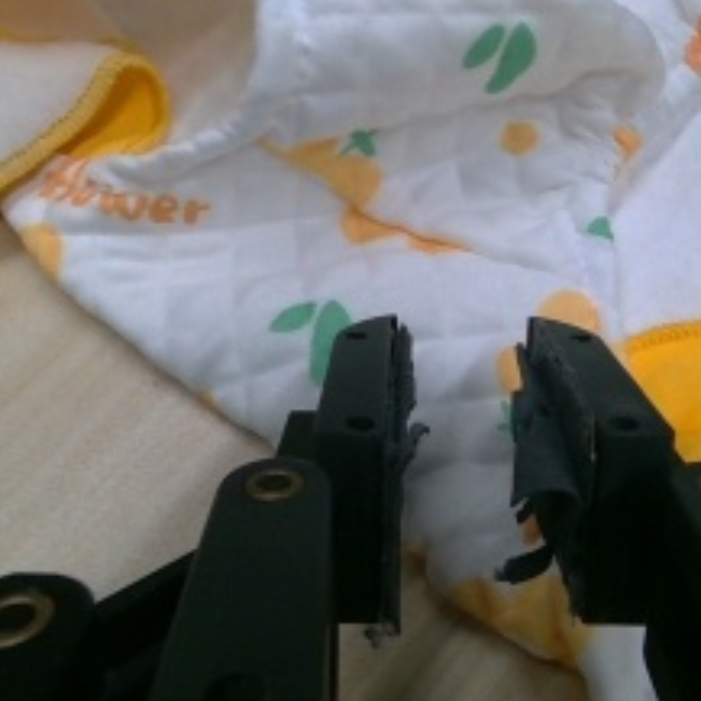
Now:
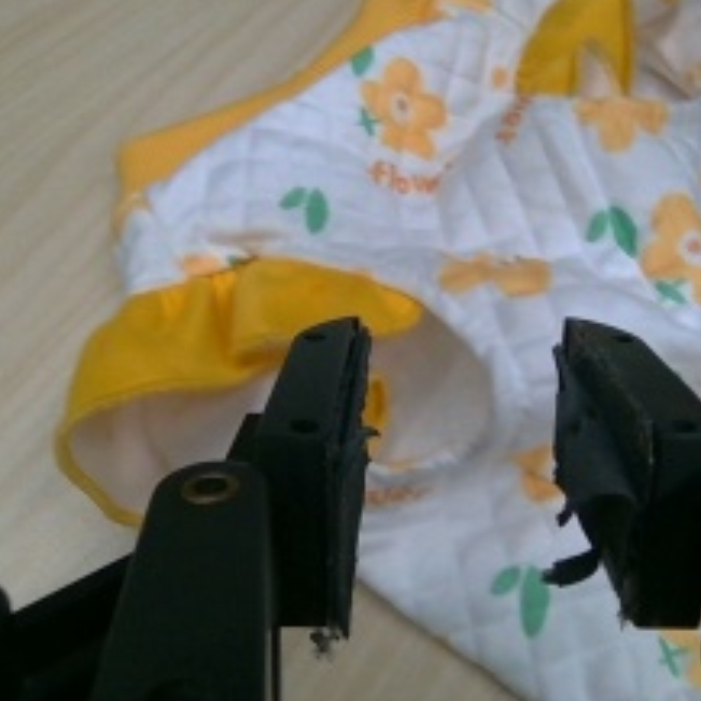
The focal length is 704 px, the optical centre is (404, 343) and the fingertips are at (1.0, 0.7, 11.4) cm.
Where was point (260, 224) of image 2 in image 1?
out of view
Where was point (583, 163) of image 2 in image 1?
out of view
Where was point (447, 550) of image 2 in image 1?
[224, 285]
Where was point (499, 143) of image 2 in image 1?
out of view
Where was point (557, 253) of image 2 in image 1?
out of view
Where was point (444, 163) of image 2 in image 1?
out of view
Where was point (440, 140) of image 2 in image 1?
out of view
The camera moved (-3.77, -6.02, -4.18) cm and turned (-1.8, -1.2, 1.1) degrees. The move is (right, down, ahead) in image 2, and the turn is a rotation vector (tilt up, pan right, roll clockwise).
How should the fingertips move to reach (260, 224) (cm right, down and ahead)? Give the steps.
In image 1: out of view, so can't triangulate
Depth ≈ 17.4 cm
Right of the camera = (x - centre x) · depth / focal length = (260 - 404) · 17.4 / 704 = -3.6 cm
Down from the camera = (y - centre y) · depth / focal length = (224 - 343) · 17.4 / 704 = -2.9 cm
Offset = (right, down, depth) - fingertips = (-3.6, -2.9, 17.4) - (1.0, 0.7, 11.4) = (-4.6, -3.6, 6.0) cm
Would closing now pinch that exact spot? no
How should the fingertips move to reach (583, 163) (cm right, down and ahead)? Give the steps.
In image 1: out of view, so can't triangulate
Depth ≈ 17.6 cm
Right of the camera = (x - centre x) · depth / focal length = (583 - 404) · 17.6 / 704 = 4.5 cm
Down from the camera = (y - centre y) · depth / focal length = (163 - 343) · 17.6 / 704 = -4.5 cm
Offset = (right, down, depth) - fingertips = (4.5, -4.5, 17.6) - (1.0, 0.7, 11.4) = (3.5, -5.2, 6.2) cm
Would closing now pinch that exact spot? no
